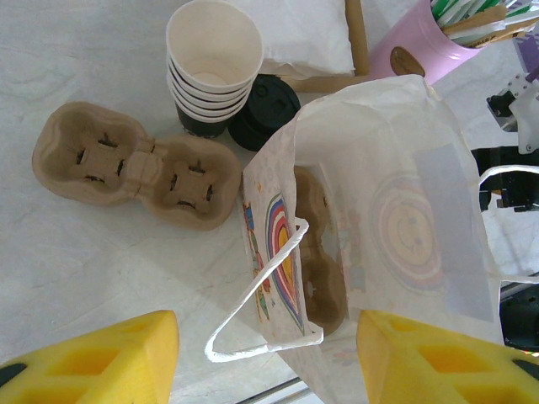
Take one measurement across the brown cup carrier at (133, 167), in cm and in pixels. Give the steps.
True size ≈ 21.7 cm
Edges: (38, 138), (235, 199)
Size in the image = √((235 − 38)² + (199 − 138)²) = 206 px
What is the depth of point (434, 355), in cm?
7.0
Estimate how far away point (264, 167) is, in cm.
29.0
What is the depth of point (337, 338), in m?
0.387
